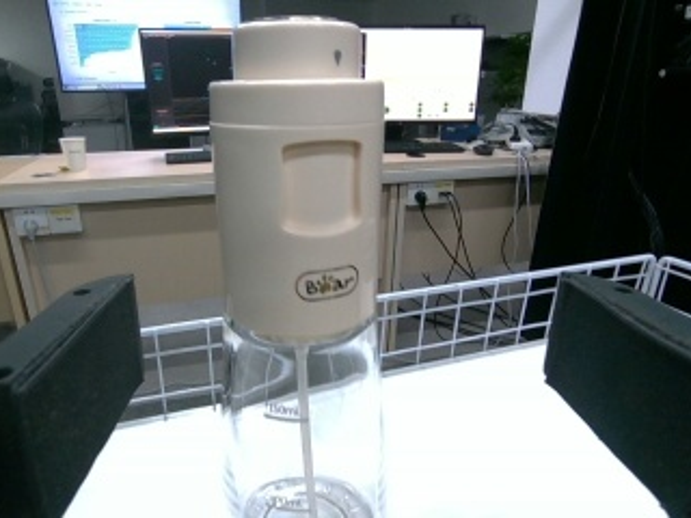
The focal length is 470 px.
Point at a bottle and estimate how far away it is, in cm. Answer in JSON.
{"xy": [299, 108], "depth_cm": 10.3}
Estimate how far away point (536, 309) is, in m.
1.556
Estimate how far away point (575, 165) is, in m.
1.286
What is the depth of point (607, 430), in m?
0.083
